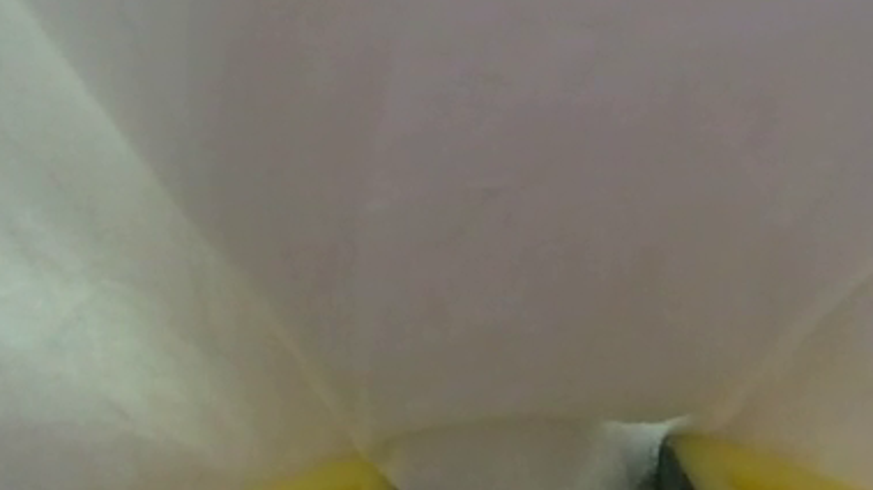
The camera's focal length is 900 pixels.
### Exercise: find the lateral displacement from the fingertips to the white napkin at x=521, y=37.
0.2 centimetres to the left.

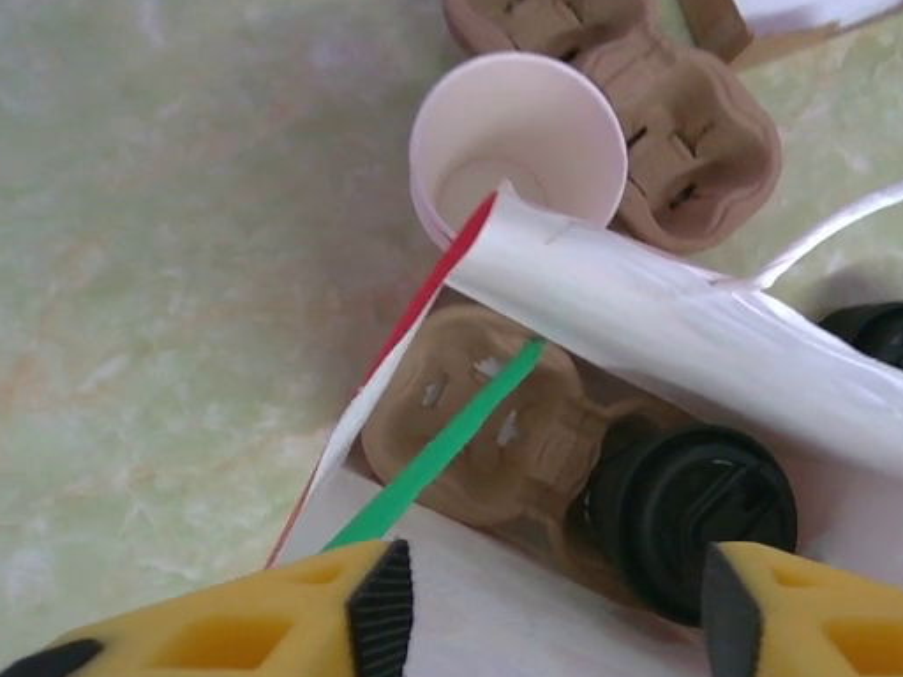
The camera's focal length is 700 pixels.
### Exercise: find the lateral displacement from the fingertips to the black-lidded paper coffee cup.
5.7 centimetres to the right.

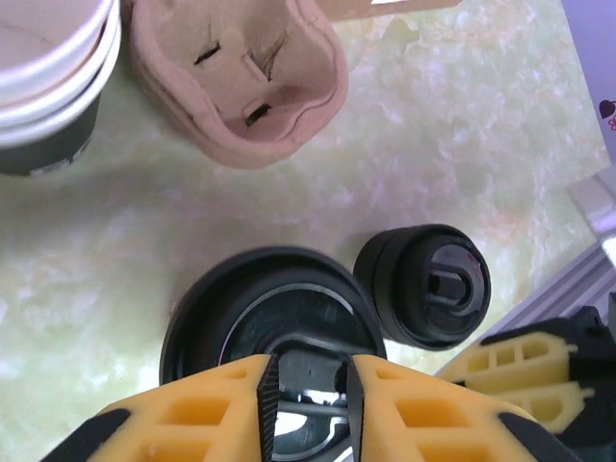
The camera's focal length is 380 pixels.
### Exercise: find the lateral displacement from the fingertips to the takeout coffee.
6.9 centimetres to the right.

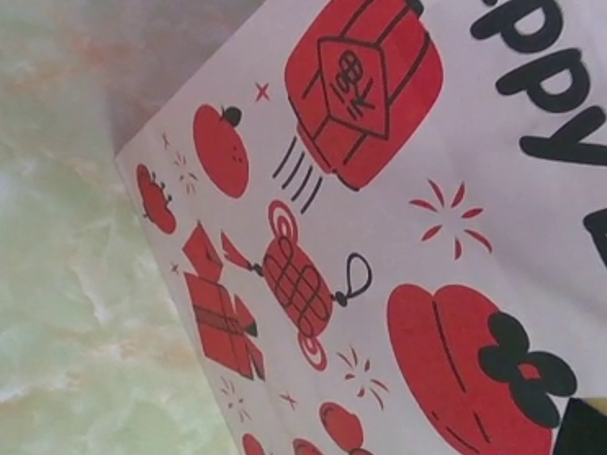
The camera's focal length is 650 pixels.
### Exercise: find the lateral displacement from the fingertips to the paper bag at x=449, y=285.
5.3 centimetres to the right.

